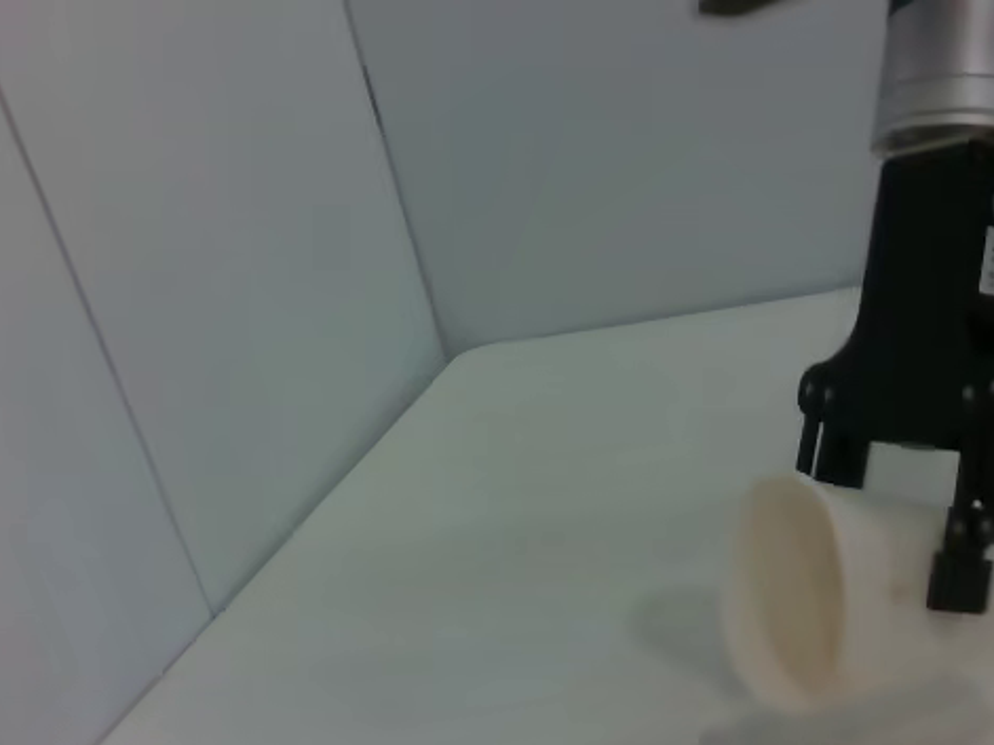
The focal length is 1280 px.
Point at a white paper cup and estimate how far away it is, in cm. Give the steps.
Pixel: (830, 623)
Opposite edges: (854, 696), (900, 503)
Size in pixels = sqrt((900 - 854)^2 + (696 - 503)^2) = 198 px
Real size: about 6.2 cm
Distance = focal length * real size / size in pixels = 1280 * 6.2 / 198 = 40.1 cm
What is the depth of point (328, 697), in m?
0.587
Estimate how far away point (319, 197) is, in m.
0.834
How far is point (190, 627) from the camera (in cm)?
67.6
